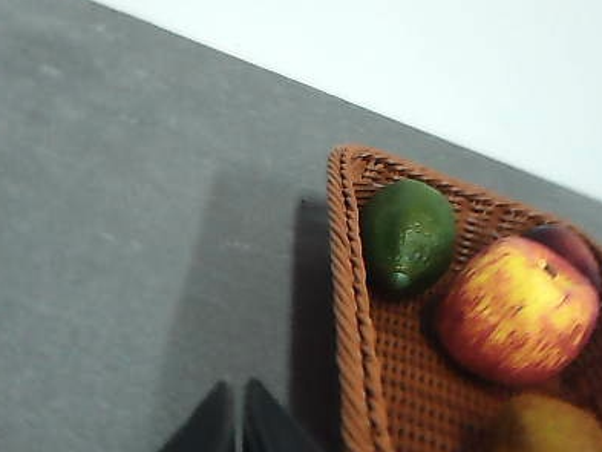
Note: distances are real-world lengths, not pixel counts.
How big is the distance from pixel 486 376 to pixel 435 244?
0.074 metres

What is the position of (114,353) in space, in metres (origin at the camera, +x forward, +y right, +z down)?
(0.294, -0.081, 0.055)

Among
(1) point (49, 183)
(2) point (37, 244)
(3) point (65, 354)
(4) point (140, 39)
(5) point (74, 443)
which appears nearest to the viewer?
(5) point (74, 443)

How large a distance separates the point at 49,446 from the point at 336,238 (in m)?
0.162

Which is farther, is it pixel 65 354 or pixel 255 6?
pixel 255 6

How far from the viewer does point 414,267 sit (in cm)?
38.1

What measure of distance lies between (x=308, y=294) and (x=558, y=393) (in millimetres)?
149

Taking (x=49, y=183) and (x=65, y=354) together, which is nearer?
(x=65, y=354)

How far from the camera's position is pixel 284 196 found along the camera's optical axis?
19.18 inches

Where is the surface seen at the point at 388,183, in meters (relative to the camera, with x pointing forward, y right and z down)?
(0.448, 0.055, -0.027)

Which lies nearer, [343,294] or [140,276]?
[343,294]

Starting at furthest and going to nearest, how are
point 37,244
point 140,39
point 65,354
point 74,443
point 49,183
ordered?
point 140,39
point 49,183
point 37,244
point 65,354
point 74,443

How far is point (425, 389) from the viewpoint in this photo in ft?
1.143

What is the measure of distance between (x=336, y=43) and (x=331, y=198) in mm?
364

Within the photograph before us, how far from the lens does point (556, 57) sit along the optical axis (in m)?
0.711

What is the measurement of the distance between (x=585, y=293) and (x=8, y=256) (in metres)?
0.279

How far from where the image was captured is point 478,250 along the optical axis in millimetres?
468

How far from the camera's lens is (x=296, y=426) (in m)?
0.104

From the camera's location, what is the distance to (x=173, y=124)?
0.516 meters

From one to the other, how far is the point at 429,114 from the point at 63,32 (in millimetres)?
373

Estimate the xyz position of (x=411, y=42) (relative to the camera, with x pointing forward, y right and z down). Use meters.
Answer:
(0.702, 0.108, -0.181)

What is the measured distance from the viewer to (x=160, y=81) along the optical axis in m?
0.581

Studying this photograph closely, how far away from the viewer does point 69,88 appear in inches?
19.49
